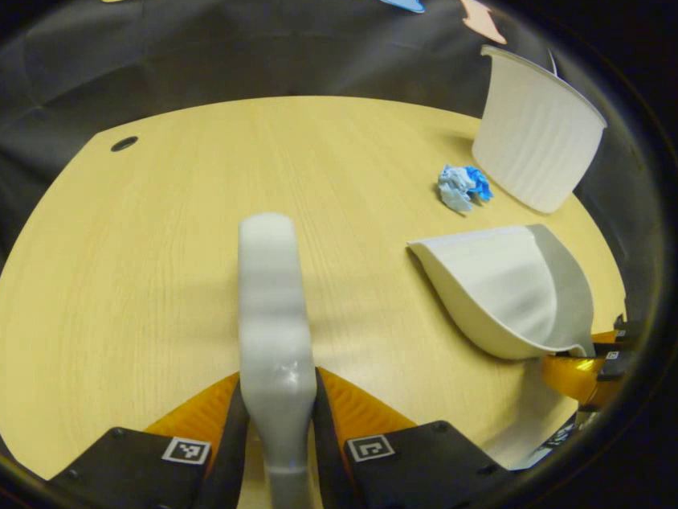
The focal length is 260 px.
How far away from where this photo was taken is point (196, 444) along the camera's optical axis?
2.12 inches

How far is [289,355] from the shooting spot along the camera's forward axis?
0.110m

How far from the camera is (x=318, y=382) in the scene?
121mm

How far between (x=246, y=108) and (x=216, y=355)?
0.510 metres

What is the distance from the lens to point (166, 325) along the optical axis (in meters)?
0.160

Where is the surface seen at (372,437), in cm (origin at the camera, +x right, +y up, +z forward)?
(1.7, -7.2, 6.9)

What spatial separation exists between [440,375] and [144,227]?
1.063 ft

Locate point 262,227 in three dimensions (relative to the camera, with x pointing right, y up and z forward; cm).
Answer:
(-4.5, 1.9, 14.8)

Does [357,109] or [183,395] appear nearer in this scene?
[183,395]

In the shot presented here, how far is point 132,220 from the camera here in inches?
8.42

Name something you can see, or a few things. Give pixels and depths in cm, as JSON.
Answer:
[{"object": "table", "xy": [140, 270], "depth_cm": 18.2}, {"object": "broom", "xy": [276, 319], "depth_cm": 11.9}]

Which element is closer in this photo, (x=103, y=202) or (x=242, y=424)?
(x=242, y=424)

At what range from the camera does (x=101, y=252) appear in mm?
183

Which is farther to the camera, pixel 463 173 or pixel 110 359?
pixel 463 173

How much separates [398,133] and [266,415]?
0.474m

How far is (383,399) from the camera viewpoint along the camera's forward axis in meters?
0.161

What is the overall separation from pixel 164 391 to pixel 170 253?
0.462 feet

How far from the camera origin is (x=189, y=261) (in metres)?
0.198
